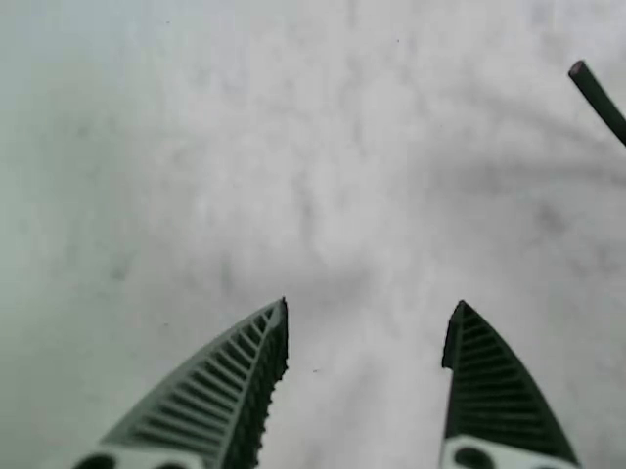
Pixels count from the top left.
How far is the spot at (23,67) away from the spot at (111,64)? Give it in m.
0.043
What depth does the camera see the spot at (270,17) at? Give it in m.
0.181
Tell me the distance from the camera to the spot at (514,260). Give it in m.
0.158
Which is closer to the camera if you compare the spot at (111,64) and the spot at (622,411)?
spot at (622,411)
